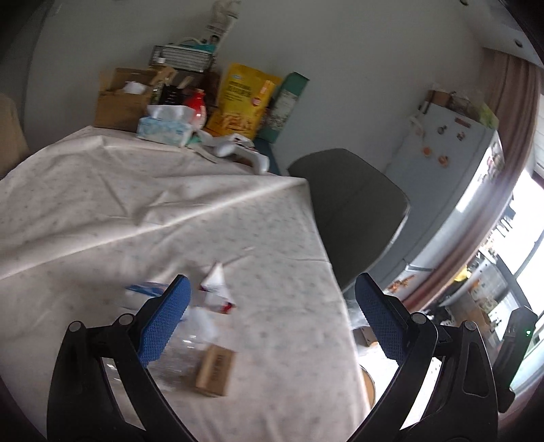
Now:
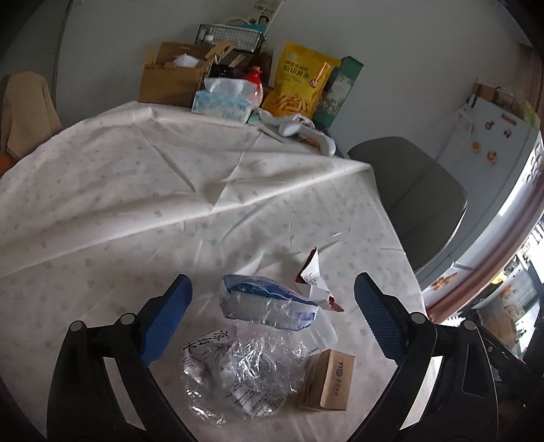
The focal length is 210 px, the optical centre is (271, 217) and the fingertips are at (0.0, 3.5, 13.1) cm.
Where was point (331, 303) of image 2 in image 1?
[227, 307]
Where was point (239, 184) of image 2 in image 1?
[164, 208]
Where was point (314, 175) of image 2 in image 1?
[236, 195]
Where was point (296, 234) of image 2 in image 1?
[207, 249]
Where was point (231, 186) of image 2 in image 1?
[155, 210]
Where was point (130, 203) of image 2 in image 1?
[77, 226]
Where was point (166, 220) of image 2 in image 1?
[102, 240]
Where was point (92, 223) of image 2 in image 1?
[50, 243]
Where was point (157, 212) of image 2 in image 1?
[95, 234]
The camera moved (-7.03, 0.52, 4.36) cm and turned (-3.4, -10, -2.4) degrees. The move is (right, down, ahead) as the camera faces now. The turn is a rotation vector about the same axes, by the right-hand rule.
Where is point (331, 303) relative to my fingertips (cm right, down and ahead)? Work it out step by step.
In image 1: (227, 307)
Lens distortion: too large to triangulate
Estimated depth ≈ 18.6 cm
Right of the camera ≈ 5.8 cm
Down from the camera ≈ 8.3 cm
Offset = (right, down, depth) - fingertips = (5.8, 8.3, 18.6) - (0.0, 3.5, 13.1) = (5.8, 4.8, 5.5) cm
If I closed now, would that point be between the fingertips? no
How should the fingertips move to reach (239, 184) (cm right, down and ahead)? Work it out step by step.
In image 1: (164, 208)
Lens distortion: too large to triangulate
Estimated depth ≈ 26.8 cm
Right of the camera = (x - centre x) · depth / focal length = (239 - 271) · 26.8 / 210 = -4.1 cm
Down from the camera = (y - centre y) · depth / focal length = (184 - 217) · 26.8 / 210 = -4.2 cm
Offset = (right, down, depth) - fingertips = (-4.1, -4.2, 26.8) - (0.0, 3.5, 13.1) = (-4.1, -7.7, 13.7) cm
If I closed now, would that point be between the fingertips? no
